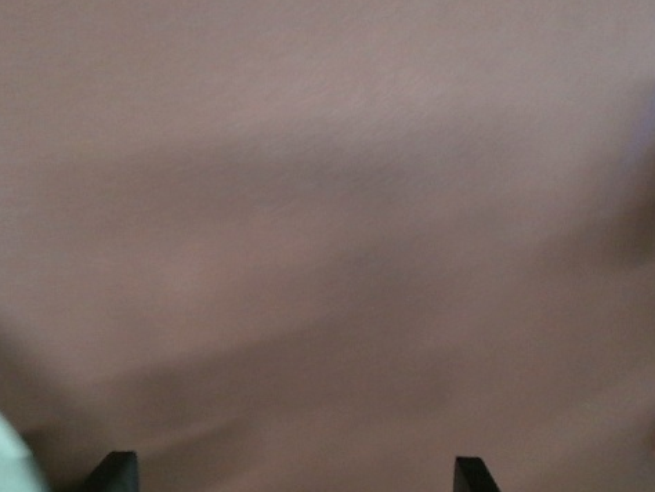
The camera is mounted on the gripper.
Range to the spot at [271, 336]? About 21.7 cm.
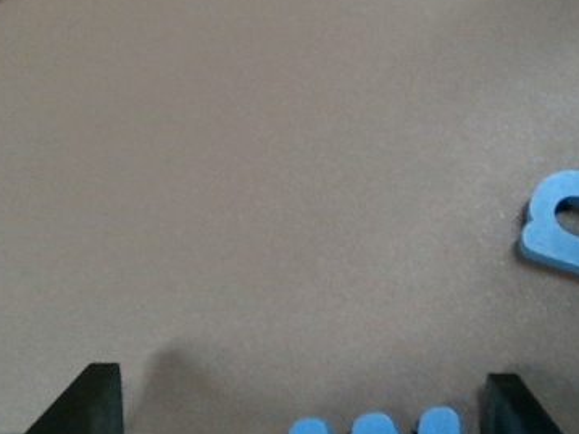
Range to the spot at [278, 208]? About 16.9 cm.
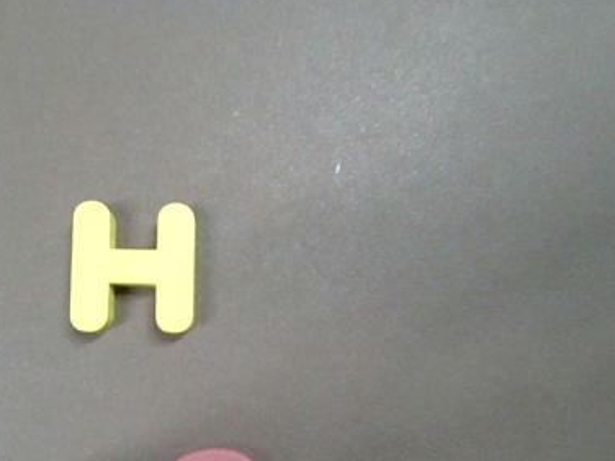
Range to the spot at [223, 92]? About 16.9 cm.
